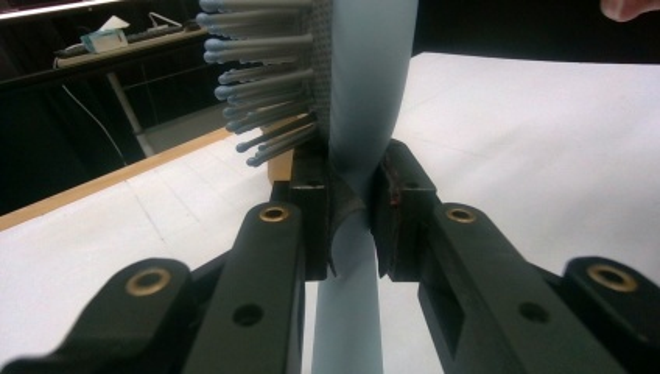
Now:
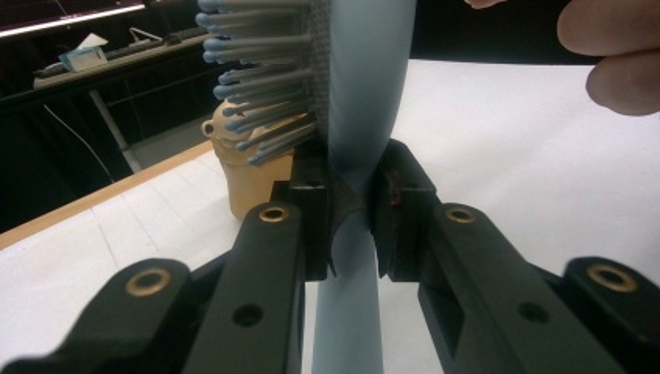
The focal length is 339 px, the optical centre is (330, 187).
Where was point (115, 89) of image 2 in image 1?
[132, 73]
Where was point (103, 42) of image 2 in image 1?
[125, 25]
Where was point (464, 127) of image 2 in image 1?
[494, 118]
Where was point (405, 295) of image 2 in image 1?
hidden
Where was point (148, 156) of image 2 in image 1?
[161, 141]
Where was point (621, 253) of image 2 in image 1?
out of view
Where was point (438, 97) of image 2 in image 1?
[465, 89]
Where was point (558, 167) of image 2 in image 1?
[591, 158]
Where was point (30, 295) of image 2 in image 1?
[73, 257]
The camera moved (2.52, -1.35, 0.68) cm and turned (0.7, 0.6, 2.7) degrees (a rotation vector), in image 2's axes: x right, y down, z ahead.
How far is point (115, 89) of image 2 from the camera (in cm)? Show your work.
In image 1: (132, 73)
Lens distortion: small
Corrected for the turn = (132, 73) rotated by (-0.7, -0.6, -2.7) degrees = (123, 86)
Disparity in x = 123 - 115 = 8 px, too small to triangulate
Estimated depth ≈ 143.3 cm
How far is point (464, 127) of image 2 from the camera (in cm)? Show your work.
In image 1: (494, 118)
Lens distortion: small
Corrected for the turn = (494, 118) rotated by (-0.7, -0.6, -2.7) degrees = (486, 115)
Disparity in x = 486 - 464 = 22 px
Pixels from centre = 486 - 330 = 156 px
Depth = (focal length · move right - pixels from centre · move ahead) / disparity = (339 · 2.52 - 156 · 0.68) / 22 = (854.28 - 106.08) / 22 = 748.2 / 22 = 34.0 cm
